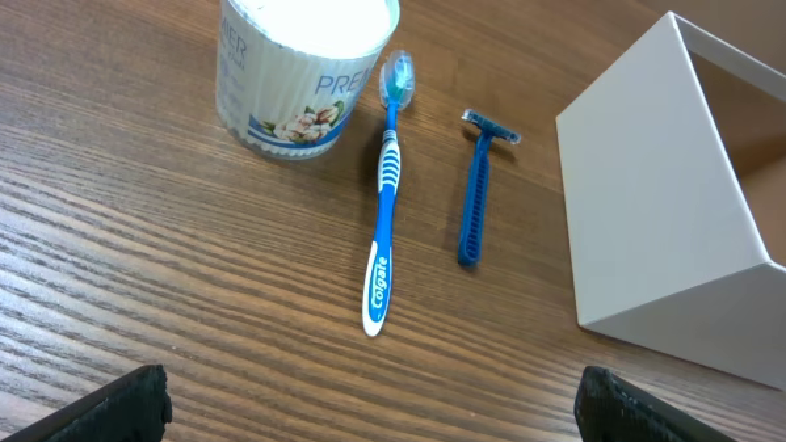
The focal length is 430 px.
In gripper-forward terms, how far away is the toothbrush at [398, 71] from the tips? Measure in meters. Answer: Projected onto the approach axis, the distance from the fingertips to the toothbrush at [398, 71] comes to 0.221 m.
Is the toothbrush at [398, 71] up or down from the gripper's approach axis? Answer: In gripper coordinates, the vertical direction toward the toothbrush at [398, 71] is up.
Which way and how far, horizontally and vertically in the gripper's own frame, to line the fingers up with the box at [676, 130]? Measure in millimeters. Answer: The sideways and vertical offset from the gripper's axis to the box at [676, 130] is 168 mm to the right and 23 mm up.
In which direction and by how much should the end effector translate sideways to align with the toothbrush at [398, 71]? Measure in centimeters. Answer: The TCP must translate sideways to align with the toothbrush at [398, 71], by 1.5 cm to the right.
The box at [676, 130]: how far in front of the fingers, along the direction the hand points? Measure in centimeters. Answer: For the fingertips to be even with the box at [676, 130], the arm must advance 16.6 cm.
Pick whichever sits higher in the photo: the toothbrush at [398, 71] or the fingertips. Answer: The toothbrush at [398, 71] is higher in the photo.
